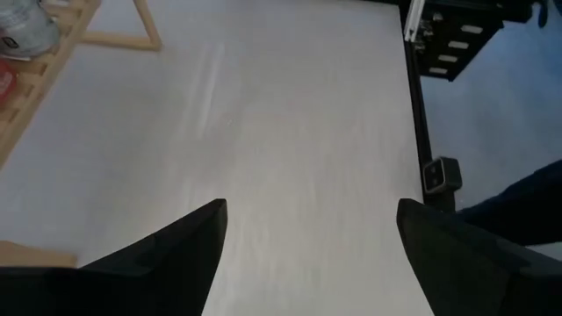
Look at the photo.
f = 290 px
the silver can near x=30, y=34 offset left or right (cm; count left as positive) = 24.3
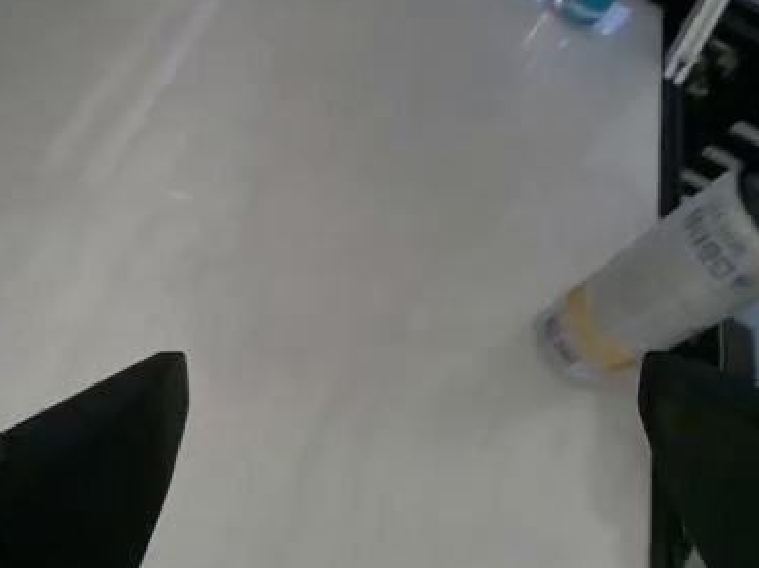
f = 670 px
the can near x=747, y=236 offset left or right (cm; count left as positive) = -15.8
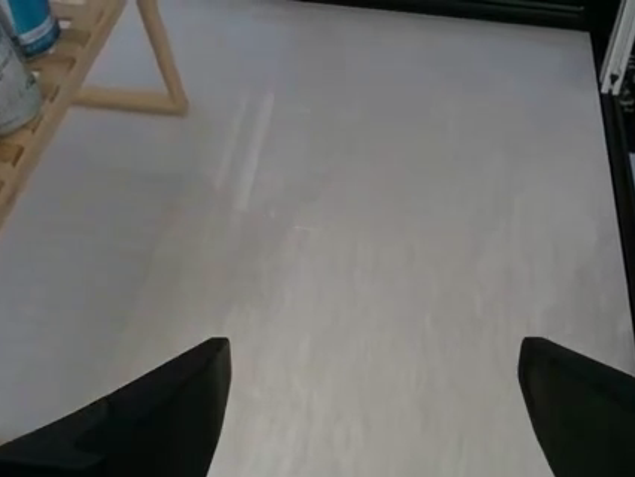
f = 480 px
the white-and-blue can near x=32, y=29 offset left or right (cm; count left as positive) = 20.3
